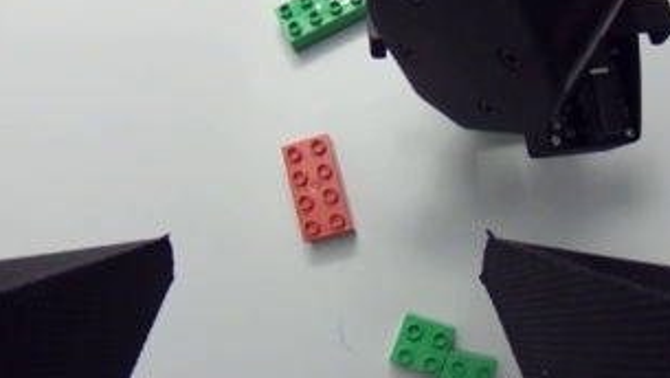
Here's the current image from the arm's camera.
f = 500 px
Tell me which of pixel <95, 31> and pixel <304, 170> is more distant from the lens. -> pixel <95, 31>
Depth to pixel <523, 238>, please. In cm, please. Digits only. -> 30.0
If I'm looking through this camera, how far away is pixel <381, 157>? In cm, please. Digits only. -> 32.4
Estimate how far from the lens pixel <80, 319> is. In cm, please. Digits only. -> 7.2
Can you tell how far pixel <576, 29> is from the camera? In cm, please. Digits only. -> 13.8
